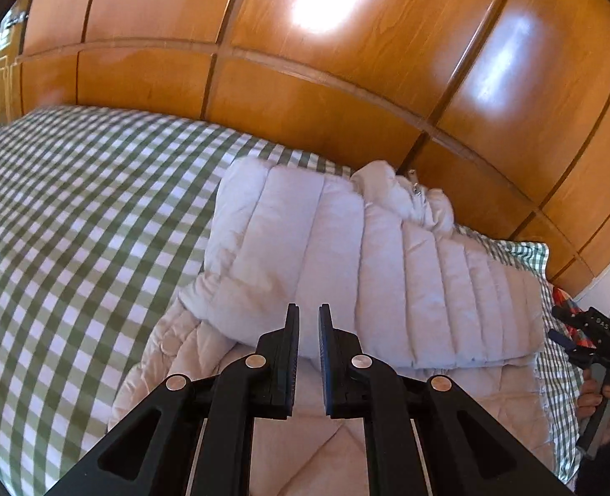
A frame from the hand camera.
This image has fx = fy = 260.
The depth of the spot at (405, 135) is 0.427 meters.
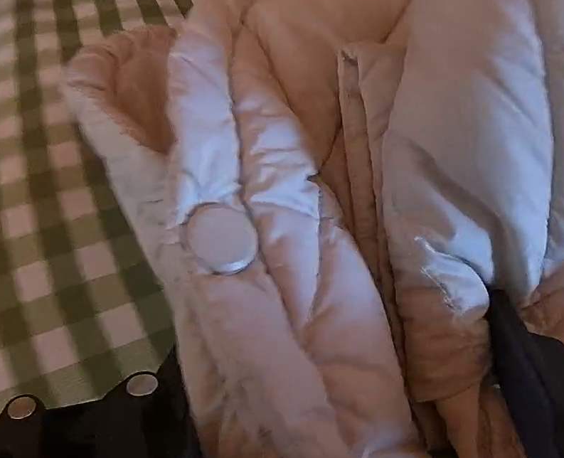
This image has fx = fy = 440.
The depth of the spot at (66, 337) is 0.157 meters.
